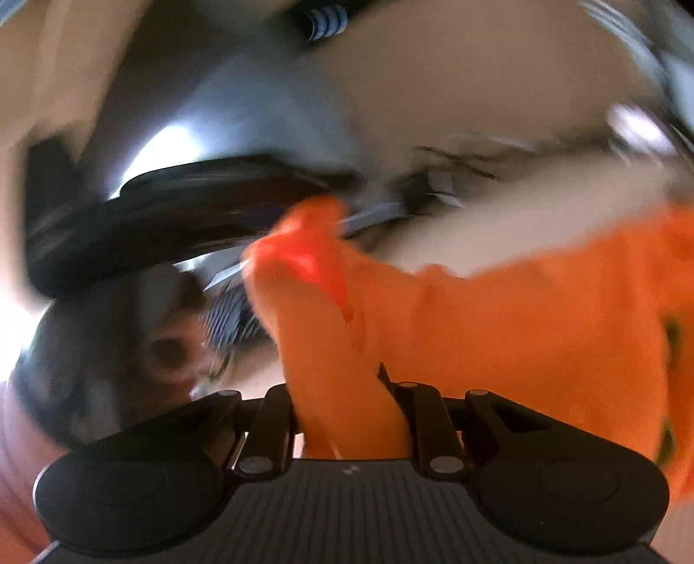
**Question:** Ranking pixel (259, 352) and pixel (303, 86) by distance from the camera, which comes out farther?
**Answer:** The farther one is pixel (259, 352).

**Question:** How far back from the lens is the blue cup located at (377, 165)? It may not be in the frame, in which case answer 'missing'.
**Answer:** missing

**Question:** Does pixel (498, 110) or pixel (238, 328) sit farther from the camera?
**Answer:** Pixel (238, 328) is the more distant one.

